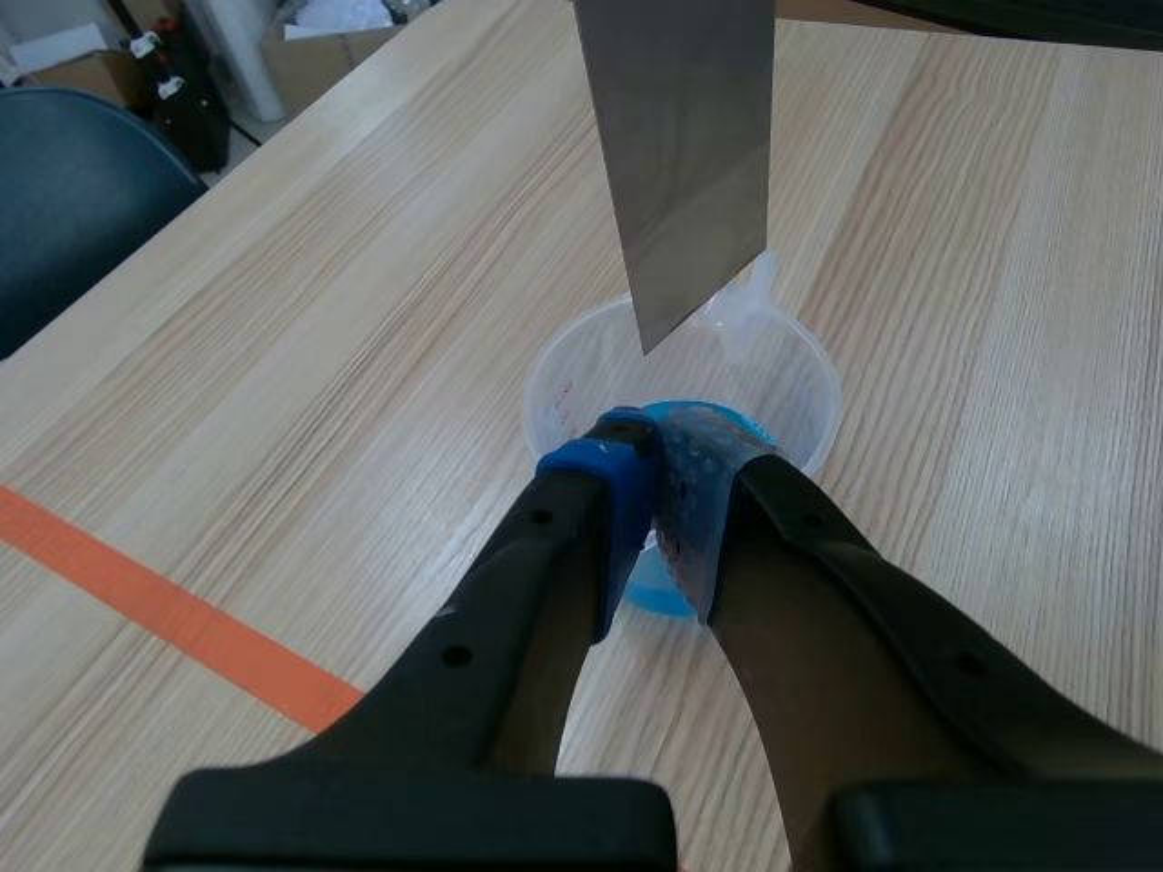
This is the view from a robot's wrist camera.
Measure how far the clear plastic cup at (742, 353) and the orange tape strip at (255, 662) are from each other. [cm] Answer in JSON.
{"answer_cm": 21.8}
